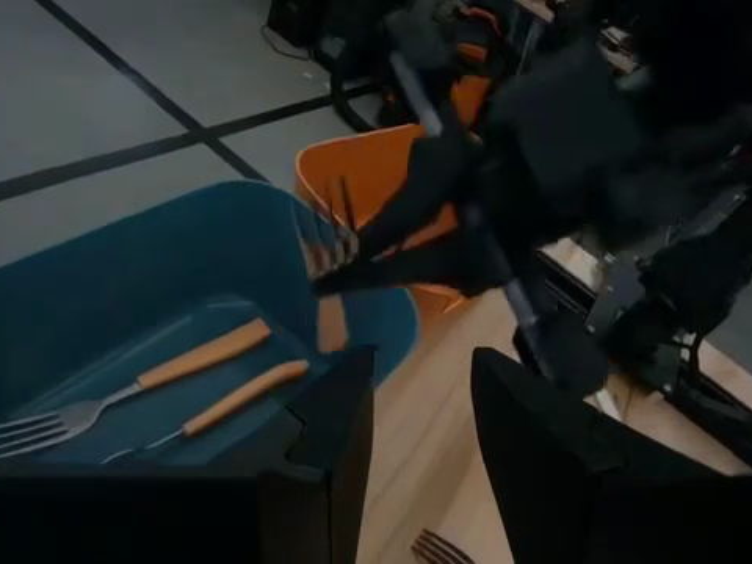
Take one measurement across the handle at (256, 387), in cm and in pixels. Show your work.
True span ≈ 10.9 cm
Edges: (181, 430), (304, 361)
Apparent span = √((304 - 181)² + (430 - 361)²) = 141 px
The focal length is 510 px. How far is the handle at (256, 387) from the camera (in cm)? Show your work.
Depth = focal length × true span / apparent span = 510 × 10.9 / 141 = 39.4 cm
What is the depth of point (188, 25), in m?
2.529
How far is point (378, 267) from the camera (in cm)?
22.0
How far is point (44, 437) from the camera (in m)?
0.313
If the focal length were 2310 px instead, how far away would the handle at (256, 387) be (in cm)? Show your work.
Depth = focal length × true span / apparent span = 2310 × 10.9 / 141 = 178.6 cm
